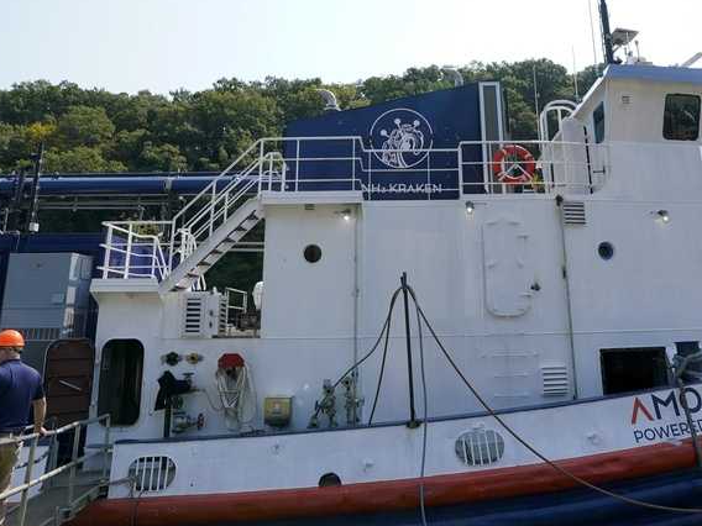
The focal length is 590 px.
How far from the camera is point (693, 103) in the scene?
24.4ft

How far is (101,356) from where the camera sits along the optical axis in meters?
7.27

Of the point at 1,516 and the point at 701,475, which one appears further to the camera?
the point at 701,475

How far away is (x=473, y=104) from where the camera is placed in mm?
7864

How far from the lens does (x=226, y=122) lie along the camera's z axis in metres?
37.2

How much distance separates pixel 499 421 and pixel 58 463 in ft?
15.4

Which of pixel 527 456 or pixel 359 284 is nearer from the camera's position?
pixel 527 456

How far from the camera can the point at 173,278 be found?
7110mm

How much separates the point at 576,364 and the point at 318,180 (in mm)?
3862

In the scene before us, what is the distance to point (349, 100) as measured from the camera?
3791cm

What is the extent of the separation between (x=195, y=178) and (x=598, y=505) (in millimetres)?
12365

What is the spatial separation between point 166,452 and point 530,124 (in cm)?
2802

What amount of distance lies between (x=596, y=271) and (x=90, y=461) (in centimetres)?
613

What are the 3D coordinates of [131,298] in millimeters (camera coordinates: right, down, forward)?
(-2583, 402, 7298)

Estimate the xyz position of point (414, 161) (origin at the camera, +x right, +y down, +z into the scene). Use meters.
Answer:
(0.86, -1.35, 7.71)

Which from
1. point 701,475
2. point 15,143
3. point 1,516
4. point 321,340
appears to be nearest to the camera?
point 1,516

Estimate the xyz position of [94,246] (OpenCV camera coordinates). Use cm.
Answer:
(-361, -26, 870)

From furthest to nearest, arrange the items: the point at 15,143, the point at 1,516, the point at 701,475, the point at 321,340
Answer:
the point at 15,143 > the point at 321,340 > the point at 701,475 > the point at 1,516

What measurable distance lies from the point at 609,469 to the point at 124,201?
14.7 metres

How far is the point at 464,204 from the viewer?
23.6ft

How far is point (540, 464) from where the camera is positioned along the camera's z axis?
563 cm

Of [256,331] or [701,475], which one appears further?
[256,331]

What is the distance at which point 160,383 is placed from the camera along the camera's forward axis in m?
6.96
